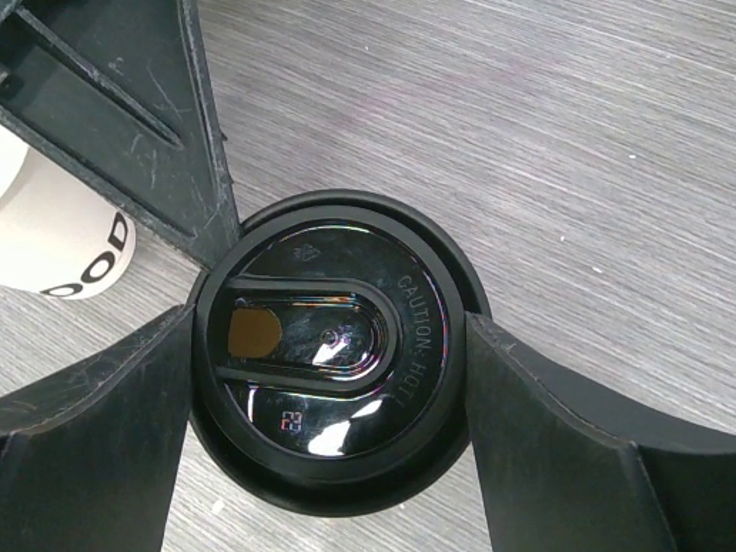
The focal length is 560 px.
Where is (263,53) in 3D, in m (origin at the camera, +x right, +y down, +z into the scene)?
(-0.062, -0.131, 0.321)

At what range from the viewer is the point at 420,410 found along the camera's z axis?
0.445 ft

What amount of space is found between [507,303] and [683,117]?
0.444 ft

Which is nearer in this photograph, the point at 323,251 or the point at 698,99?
the point at 323,251

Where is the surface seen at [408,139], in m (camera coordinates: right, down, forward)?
(0.021, -0.073, 0.297)

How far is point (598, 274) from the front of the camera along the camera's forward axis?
0.879 feet

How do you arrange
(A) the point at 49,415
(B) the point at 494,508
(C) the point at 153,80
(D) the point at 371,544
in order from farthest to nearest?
(D) the point at 371,544 > (C) the point at 153,80 > (B) the point at 494,508 > (A) the point at 49,415

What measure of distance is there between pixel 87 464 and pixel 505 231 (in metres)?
0.230

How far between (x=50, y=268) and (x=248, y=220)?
134 mm

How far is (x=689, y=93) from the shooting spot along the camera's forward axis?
0.961 feet

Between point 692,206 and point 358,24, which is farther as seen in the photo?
point 358,24

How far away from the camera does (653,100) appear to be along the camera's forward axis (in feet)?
0.963

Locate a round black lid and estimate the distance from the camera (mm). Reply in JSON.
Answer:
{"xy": [328, 351], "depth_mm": 140}

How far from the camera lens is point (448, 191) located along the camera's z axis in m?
0.286

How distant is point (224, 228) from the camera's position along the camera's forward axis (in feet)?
0.501

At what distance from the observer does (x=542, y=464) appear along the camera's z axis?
0.091 m

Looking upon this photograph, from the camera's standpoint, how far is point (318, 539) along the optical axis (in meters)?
0.241

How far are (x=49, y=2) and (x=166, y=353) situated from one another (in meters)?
0.087
